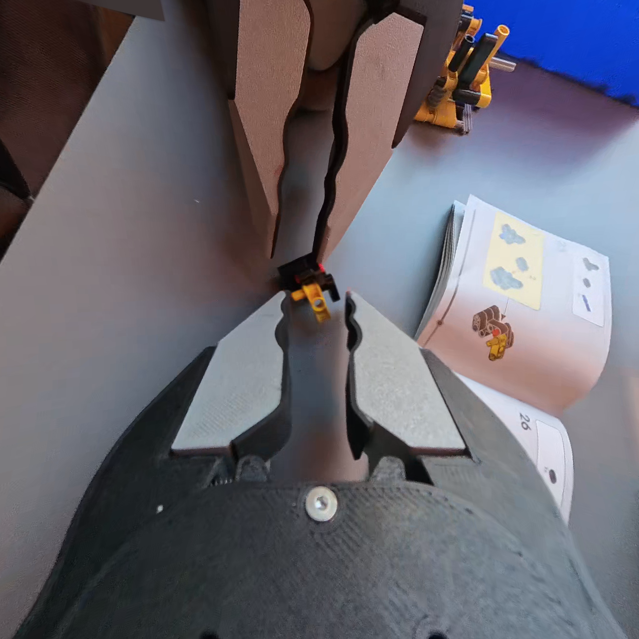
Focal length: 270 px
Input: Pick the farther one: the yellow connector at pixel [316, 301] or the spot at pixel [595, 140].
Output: the spot at pixel [595, 140]
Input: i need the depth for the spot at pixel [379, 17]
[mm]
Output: 101 mm
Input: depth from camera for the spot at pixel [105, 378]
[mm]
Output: 129 mm
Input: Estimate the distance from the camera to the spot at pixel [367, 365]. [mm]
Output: 87 mm
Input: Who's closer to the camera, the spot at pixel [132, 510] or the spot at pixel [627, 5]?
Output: the spot at pixel [132, 510]
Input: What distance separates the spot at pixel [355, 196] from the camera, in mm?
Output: 123 mm
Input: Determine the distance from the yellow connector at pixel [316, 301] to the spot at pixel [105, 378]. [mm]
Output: 111 mm
